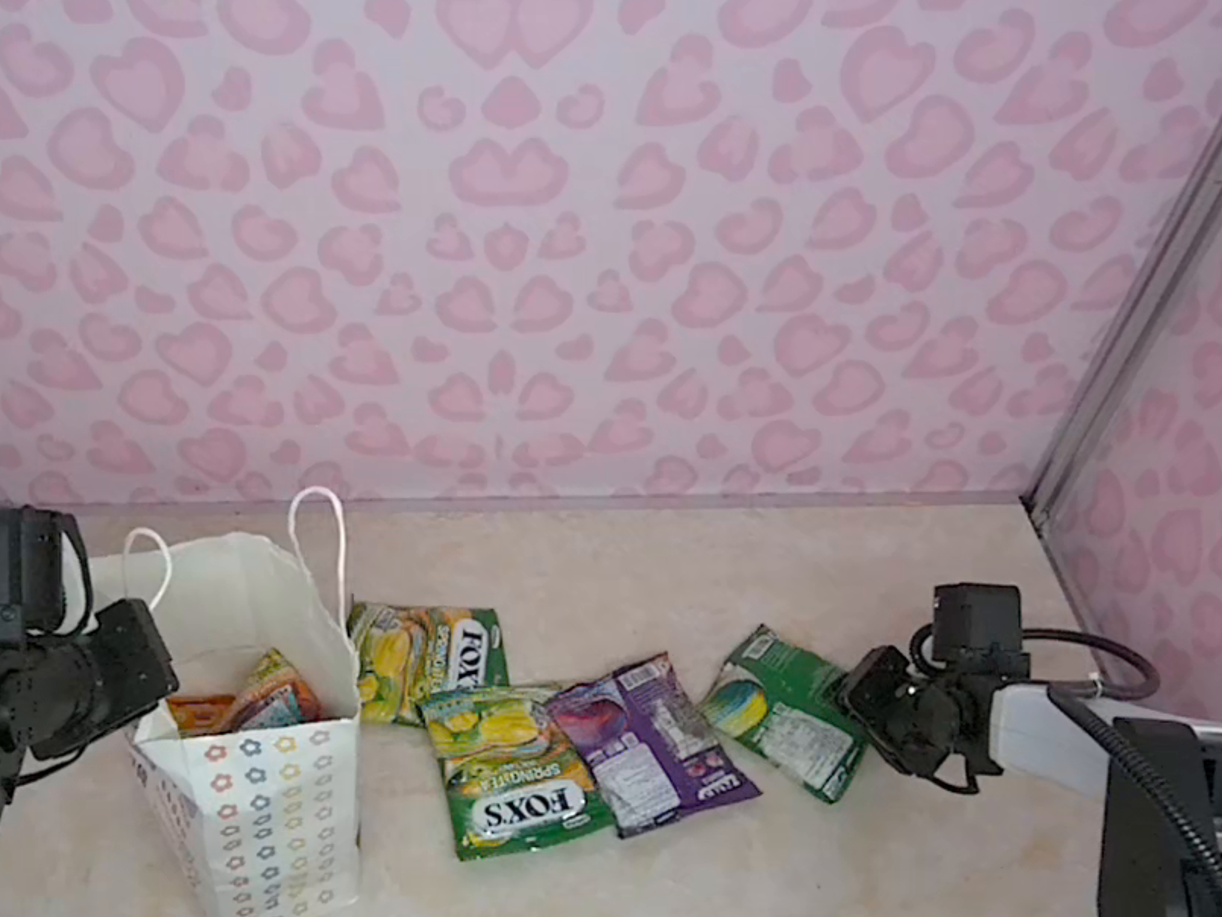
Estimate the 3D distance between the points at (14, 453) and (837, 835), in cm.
90.0
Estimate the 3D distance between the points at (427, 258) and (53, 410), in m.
0.42
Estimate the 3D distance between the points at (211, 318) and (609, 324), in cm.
38.1
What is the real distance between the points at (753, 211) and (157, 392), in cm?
59.6
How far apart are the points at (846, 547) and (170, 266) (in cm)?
74.2
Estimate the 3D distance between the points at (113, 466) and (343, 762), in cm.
59.1
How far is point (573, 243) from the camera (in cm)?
103.3
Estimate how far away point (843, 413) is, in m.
1.18
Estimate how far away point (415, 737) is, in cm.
104.0
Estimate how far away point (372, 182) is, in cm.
98.9
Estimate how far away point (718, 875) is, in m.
0.96
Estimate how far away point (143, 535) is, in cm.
73.1
